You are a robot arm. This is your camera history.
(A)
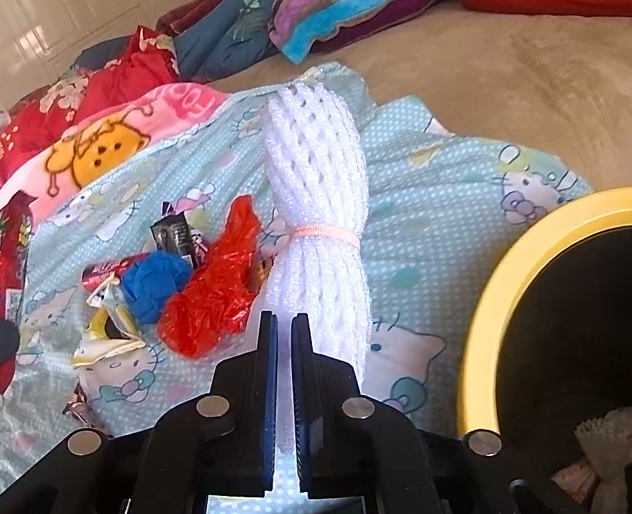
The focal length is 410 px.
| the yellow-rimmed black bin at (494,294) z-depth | 22 centimeters |
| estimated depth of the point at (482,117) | 40 centimeters |
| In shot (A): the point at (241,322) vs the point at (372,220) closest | The point at (241,322) |
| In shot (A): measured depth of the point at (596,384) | 19 centimeters |
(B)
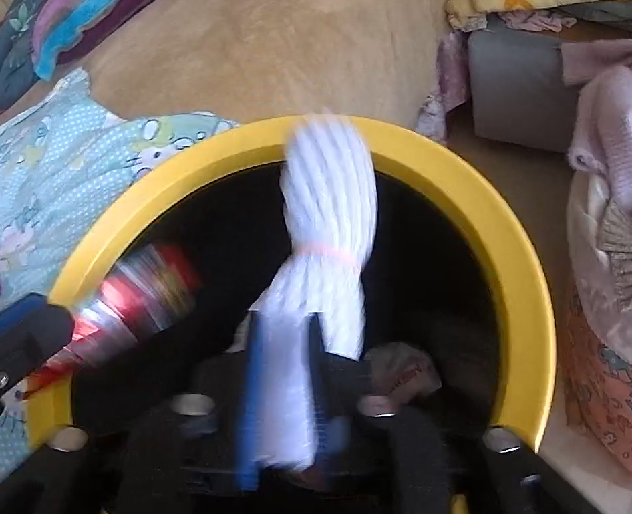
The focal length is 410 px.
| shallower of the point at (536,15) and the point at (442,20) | The point at (536,15) |
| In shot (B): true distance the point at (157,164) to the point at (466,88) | 61 centimeters |
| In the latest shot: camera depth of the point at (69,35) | 59 centimeters |
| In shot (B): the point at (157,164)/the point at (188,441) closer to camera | The point at (188,441) |
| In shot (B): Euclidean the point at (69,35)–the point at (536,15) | 84 centimeters |
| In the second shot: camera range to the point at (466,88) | 69 centimeters |
